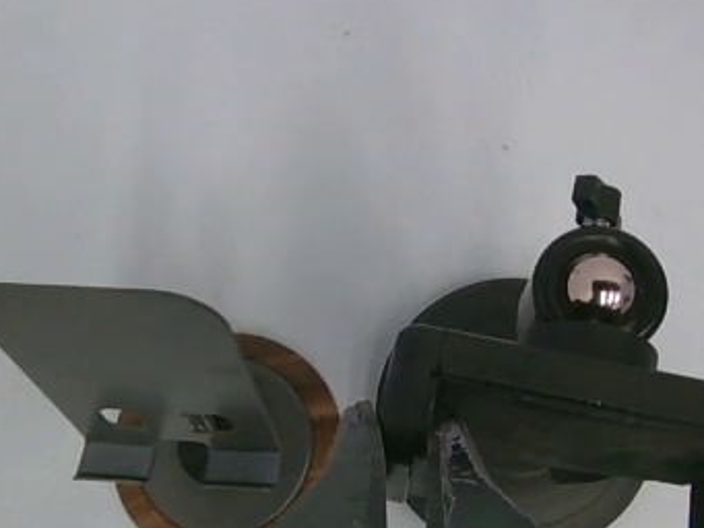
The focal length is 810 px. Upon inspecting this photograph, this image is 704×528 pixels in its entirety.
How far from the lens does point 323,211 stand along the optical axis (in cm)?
35.9

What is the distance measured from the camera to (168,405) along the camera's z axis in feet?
0.82

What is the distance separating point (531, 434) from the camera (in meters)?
0.15

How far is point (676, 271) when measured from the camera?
1.101 ft

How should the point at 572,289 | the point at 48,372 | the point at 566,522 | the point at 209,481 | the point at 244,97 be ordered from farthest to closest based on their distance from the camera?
the point at 244,97
the point at 566,522
the point at 209,481
the point at 48,372
the point at 572,289

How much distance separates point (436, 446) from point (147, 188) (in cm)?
27.6

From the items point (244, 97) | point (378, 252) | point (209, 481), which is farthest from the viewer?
point (244, 97)

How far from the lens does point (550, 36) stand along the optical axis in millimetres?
375

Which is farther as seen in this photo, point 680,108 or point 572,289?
point 680,108

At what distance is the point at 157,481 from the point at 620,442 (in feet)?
0.73

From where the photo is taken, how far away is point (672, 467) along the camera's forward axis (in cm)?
14.7

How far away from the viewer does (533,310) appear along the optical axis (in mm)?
150

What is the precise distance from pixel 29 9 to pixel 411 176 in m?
0.20

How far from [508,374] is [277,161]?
0.25 meters

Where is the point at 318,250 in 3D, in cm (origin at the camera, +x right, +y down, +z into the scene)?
(-1.4, -0.5, 35.4)

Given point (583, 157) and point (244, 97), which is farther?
point (244, 97)

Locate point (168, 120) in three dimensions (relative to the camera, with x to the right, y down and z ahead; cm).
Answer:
(-8.2, -6.4, 38.0)

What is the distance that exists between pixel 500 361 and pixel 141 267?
25.1 centimetres

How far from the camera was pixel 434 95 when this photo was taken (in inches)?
14.61

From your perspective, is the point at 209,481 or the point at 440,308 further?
the point at 440,308

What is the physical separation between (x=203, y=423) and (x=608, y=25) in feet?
0.85

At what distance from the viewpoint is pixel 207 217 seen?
0.36 metres

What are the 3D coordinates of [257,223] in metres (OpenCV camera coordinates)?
(-0.041, -0.017, 0.361)
